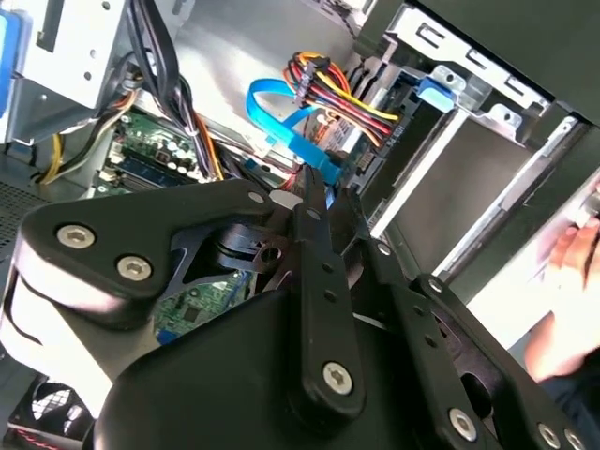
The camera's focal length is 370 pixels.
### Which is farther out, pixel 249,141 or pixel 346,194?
That would be pixel 249,141.

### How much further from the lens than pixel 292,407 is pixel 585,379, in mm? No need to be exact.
It's 446 millimeters farther away.

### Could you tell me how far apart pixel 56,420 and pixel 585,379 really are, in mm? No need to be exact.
It's about 639 millimeters.

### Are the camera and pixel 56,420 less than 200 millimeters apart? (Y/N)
N

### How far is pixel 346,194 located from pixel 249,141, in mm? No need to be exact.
Looks like 148 millimeters.

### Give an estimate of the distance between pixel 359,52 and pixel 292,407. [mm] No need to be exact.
137 millimeters or so.

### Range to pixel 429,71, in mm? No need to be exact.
Depth: 169 millimeters.

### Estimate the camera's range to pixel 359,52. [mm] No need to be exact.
152 millimeters, roughly.

